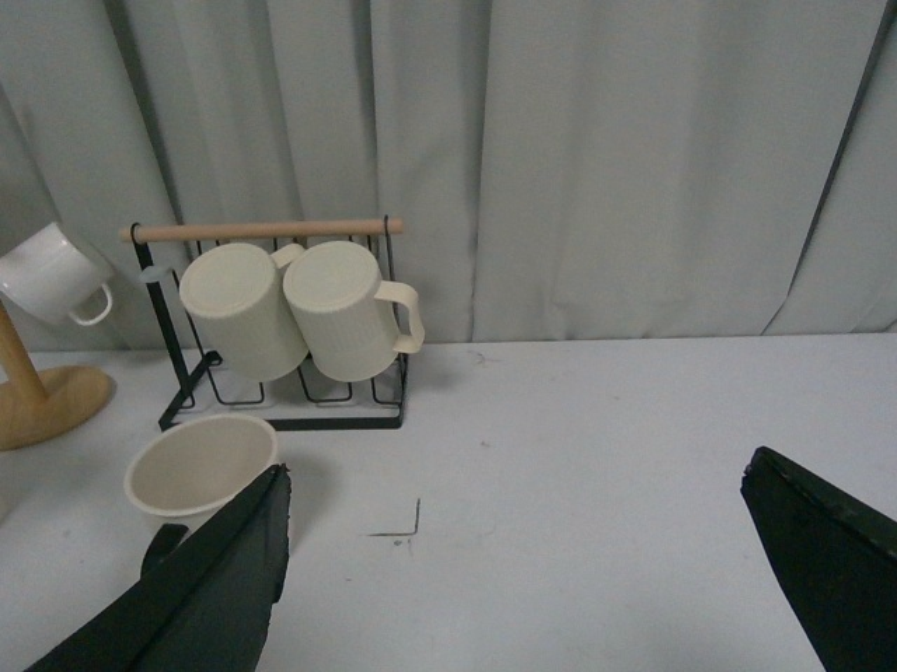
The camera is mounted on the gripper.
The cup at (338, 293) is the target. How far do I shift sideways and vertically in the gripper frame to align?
left 9.2 cm and down 10.7 cm
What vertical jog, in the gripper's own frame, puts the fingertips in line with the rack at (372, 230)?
down 8.6 cm
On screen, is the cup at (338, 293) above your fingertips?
yes
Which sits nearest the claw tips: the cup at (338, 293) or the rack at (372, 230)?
the cup
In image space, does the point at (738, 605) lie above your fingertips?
no
